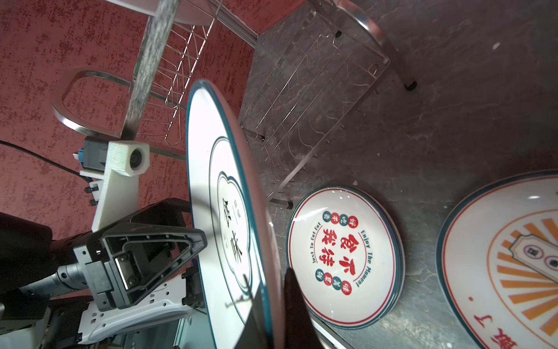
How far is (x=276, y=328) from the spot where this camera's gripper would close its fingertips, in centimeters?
3.2

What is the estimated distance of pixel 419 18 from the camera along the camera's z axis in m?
0.325

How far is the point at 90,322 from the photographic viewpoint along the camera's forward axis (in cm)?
37.1

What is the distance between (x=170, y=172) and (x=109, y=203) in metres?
0.511

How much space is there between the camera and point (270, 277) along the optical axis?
0.221 feet

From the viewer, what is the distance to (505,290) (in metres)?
0.188

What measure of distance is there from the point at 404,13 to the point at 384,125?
0.634 ft

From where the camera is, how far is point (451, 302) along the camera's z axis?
20.5 cm

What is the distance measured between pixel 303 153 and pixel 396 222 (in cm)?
23.1

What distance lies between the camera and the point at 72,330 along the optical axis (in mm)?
362

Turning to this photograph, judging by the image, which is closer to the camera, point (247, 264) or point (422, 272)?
point (247, 264)

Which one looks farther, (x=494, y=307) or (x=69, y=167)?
(x=69, y=167)

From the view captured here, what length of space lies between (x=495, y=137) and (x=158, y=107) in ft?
2.505

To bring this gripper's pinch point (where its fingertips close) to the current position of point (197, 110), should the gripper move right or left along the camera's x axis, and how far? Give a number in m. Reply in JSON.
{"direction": "left", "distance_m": 0.062}

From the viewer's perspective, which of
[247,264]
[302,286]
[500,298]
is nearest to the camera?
[247,264]

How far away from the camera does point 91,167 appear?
0.189m

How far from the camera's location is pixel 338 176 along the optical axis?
379mm

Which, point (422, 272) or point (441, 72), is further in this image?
point (441, 72)

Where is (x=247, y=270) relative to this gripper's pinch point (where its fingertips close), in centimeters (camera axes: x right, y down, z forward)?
(-1.9, 1.6, 4.4)

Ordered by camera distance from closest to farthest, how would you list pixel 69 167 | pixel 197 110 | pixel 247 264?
pixel 247 264 < pixel 197 110 < pixel 69 167

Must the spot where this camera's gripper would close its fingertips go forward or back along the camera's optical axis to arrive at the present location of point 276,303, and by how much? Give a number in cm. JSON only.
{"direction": "back", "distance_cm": 2.8}

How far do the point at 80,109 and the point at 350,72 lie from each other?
2.238 ft

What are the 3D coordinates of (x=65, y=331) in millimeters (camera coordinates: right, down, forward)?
(-384, 276, 357)

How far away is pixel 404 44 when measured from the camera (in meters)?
0.334

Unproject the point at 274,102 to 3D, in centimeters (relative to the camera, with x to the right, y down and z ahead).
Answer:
(-0.3, -19.0, 59.3)

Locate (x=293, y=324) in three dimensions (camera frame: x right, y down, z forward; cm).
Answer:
(0.6, 4.6, 6.3)
